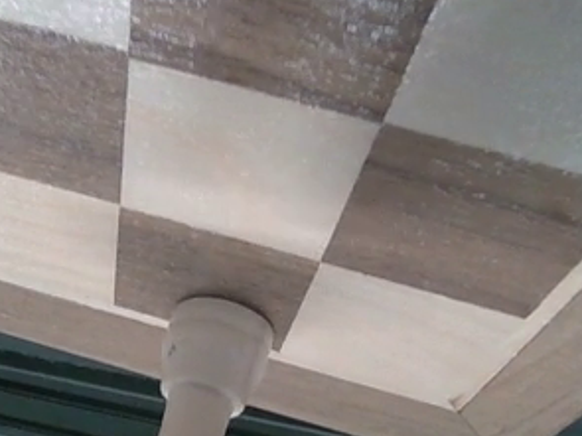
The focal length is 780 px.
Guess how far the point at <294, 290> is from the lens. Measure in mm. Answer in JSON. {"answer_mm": 122}
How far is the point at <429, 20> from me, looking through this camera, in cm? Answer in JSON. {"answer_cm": 8}
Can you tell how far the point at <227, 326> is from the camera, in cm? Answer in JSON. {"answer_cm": 13}
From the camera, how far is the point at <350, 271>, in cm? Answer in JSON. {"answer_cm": 12}
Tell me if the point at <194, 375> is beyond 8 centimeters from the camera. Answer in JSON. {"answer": true}
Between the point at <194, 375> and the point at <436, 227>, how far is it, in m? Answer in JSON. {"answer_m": 0.05}
